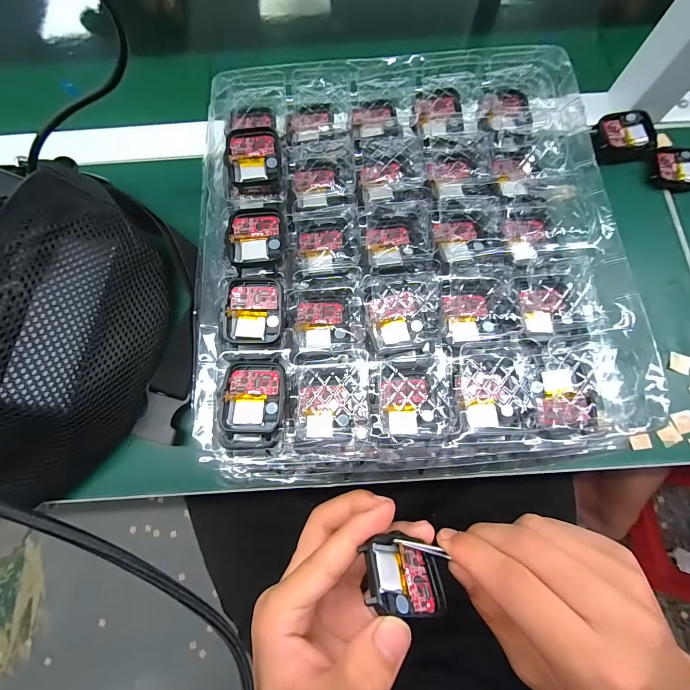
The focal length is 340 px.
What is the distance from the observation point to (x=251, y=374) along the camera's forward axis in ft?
0.69

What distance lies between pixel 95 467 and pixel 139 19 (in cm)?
120.6

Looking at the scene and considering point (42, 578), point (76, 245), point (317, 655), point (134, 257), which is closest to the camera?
point (317, 655)

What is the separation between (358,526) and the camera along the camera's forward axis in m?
0.18

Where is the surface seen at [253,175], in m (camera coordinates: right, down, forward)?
(-0.066, -0.120, 0.243)

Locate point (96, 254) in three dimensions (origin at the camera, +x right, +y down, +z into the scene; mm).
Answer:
(-170, -61, 232)

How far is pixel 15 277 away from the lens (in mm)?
196

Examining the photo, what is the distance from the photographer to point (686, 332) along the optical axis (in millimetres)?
273

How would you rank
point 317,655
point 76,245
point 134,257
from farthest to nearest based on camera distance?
point 134,257 > point 76,245 > point 317,655

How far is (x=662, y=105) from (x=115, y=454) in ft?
1.78

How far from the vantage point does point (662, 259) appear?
0.958 ft

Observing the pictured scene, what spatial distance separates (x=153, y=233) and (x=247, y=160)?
0.09m

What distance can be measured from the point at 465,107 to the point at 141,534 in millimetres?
1117

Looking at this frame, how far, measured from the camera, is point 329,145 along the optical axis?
257mm

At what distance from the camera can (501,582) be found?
0.16 metres

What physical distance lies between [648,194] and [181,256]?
405 mm

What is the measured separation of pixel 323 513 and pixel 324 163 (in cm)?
24.0

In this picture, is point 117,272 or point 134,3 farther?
point 134,3

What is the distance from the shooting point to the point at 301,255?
0.796ft

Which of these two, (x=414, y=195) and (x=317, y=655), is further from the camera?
(x=414, y=195)

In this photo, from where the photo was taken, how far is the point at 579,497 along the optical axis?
2.857ft

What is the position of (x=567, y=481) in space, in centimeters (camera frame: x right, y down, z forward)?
(34.0, 21.0, 51.6)

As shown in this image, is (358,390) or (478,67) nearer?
(358,390)
